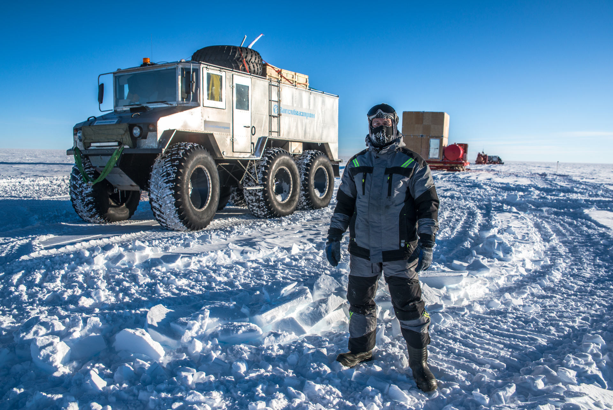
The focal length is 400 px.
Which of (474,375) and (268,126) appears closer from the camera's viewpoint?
(474,375)

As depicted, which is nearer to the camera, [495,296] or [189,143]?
[495,296]

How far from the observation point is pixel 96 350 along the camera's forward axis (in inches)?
108

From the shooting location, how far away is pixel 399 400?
228cm

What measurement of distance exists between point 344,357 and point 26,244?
4.75m

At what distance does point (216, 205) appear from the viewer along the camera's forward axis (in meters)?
6.73

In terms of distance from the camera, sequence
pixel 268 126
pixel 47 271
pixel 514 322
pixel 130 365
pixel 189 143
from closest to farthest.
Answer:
pixel 130 365
pixel 514 322
pixel 47 271
pixel 189 143
pixel 268 126

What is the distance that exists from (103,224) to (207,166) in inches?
86.8

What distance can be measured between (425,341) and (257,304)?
1.55m

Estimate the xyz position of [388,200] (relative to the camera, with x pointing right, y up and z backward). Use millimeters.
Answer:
(515, 29, -2549)

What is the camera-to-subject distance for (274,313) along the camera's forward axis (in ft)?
10.5

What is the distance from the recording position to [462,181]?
18766mm

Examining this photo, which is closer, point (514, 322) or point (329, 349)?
point (329, 349)

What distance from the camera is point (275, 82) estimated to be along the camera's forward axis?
842 centimetres

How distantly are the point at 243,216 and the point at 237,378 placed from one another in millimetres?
5906

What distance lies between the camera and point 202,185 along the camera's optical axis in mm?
6695

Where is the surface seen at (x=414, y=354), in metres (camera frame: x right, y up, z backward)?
(0.67, -0.93, -2.51)

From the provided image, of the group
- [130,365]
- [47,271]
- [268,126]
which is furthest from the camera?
[268,126]

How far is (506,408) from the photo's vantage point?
221cm

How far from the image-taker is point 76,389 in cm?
231

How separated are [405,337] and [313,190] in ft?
22.2

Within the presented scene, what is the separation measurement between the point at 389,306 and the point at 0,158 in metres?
43.1

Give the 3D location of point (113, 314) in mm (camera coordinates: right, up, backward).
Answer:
(-1545, -876, -3225)
